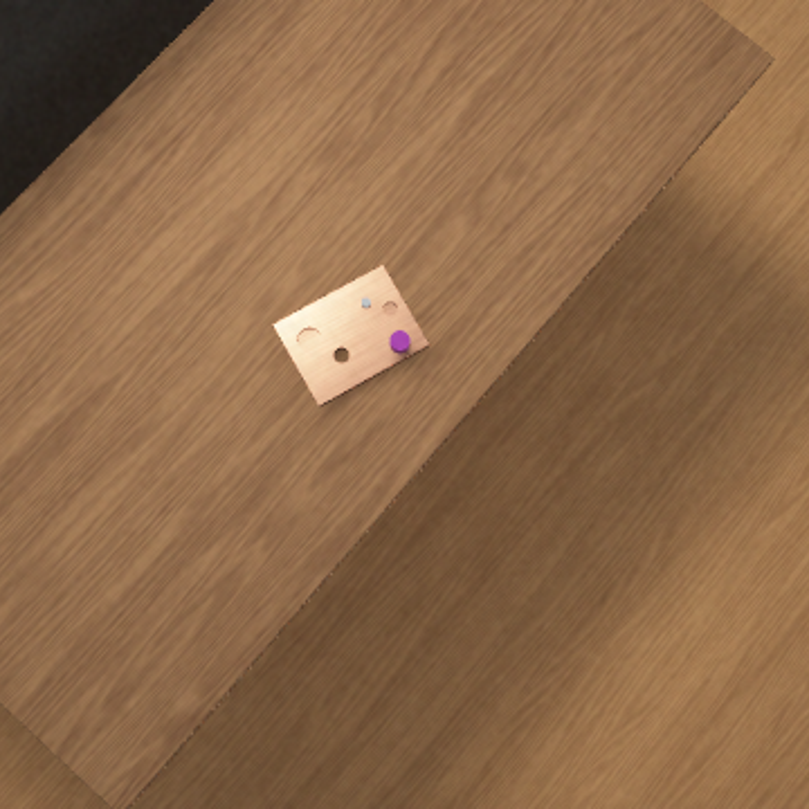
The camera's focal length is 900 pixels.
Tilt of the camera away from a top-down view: 9°
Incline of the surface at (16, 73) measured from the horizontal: 90°
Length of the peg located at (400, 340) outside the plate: 0.7 inches
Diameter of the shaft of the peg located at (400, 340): 0.9 inches
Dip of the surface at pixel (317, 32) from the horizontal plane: 0°
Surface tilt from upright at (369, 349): 90°
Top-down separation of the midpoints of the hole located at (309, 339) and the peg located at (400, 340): 3.9 inches
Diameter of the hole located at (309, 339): 1.1 inches
